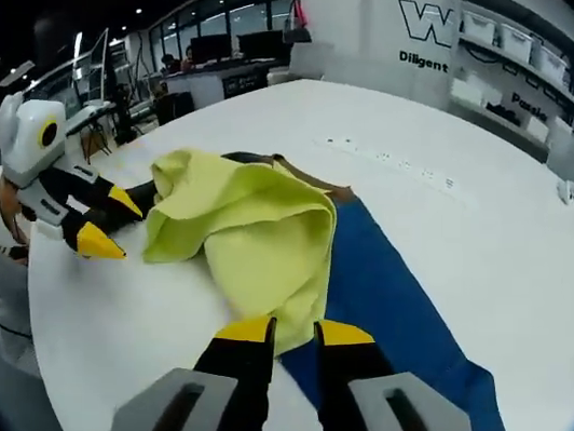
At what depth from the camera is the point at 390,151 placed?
373 millimetres

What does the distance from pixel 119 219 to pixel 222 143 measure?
244mm

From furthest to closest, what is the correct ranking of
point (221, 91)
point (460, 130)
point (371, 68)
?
1. point (221, 91)
2. point (371, 68)
3. point (460, 130)

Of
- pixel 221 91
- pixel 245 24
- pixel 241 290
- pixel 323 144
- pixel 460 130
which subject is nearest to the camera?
pixel 241 290

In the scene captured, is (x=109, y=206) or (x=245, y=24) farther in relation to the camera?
(x=245, y=24)

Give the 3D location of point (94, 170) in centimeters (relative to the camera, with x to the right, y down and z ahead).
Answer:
(-21.1, -5.0, 17.9)

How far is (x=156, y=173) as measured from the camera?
0.817 ft

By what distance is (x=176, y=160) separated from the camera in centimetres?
25.7

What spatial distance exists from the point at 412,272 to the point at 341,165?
19.8 centimetres

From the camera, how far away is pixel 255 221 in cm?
16.8

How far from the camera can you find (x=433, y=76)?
5.436 ft

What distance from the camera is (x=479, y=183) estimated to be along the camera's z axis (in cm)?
30.5

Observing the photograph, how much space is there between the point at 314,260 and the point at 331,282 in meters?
0.039

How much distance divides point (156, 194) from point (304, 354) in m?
0.270

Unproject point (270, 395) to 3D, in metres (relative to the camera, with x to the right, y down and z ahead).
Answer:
(-0.012, 0.127, 0.123)

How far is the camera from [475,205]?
260 millimetres

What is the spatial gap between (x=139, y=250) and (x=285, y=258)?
179 millimetres

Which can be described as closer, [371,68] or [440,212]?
[440,212]

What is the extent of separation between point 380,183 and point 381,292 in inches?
6.77

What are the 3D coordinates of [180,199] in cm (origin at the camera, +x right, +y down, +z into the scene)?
(-10.2, -1.6, 20.2)

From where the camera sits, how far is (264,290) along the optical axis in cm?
14.8

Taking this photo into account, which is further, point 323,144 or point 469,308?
point 323,144

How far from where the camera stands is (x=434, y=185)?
0.298 meters
